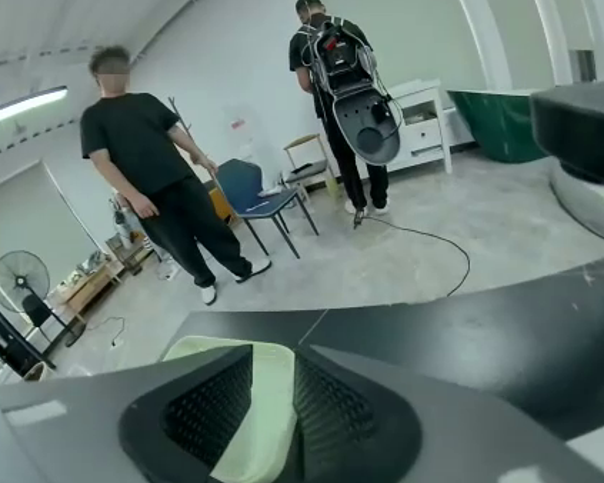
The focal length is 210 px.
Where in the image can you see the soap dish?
[243, 442]

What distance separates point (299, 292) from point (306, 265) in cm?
25.1

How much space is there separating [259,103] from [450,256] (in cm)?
231.0

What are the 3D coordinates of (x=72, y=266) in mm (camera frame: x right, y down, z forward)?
(-3667, 425, 2342)

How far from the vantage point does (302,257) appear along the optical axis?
5.204 ft

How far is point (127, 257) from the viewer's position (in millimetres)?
2904

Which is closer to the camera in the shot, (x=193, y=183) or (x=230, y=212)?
(x=193, y=183)

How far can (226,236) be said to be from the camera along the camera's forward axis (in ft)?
4.589

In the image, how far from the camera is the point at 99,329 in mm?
1761

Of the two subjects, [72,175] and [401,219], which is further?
[72,175]

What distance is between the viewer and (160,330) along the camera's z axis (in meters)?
1.450

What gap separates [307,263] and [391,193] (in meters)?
1.003

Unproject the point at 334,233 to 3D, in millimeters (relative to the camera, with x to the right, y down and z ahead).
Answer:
(255, -61, 1686)

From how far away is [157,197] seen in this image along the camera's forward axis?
3.530ft

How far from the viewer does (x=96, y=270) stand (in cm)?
244.6

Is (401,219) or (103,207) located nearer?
(401,219)

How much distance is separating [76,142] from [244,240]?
143.90 inches

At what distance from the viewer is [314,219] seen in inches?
78.83
